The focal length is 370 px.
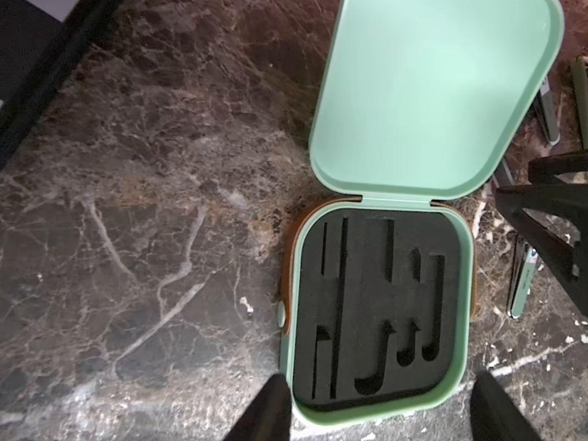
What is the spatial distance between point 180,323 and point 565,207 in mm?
189

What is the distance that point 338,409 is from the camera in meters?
0.203

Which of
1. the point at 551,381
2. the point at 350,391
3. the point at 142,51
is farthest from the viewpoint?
the point at 551,381

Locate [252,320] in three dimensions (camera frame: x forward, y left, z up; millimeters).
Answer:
(201, 18, -46)

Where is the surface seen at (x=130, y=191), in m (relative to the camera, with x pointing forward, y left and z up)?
(0.184, 0.069, 0.014)

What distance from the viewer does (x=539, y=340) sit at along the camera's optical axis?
245 millimetres

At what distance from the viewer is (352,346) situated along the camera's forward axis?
0.201 m

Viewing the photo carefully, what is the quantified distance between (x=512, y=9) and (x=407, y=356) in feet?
0.584

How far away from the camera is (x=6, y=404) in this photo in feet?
0.606

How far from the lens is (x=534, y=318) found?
0.794 feet

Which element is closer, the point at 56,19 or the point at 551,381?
the point at 56,19

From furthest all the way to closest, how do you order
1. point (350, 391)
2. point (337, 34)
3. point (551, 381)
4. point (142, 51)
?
point (551, 381), point (350, 391), point (142, 51), point (337, 34)

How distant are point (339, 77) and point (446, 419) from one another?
21.0cm

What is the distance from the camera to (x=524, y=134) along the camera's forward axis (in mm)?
228

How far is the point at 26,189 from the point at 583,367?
361 millimetres

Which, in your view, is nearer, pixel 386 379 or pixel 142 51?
pixel 142 51

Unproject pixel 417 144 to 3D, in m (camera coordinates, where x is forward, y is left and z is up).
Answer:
(0.175, -0.062, 0.036)

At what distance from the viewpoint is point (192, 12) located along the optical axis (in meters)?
0.181

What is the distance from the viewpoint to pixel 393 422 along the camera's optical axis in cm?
22.5

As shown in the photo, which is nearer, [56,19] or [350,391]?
[56,19]

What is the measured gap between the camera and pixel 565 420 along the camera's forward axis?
0.257m

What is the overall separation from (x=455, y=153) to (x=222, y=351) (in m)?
0.150

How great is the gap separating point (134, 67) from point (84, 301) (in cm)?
9.7
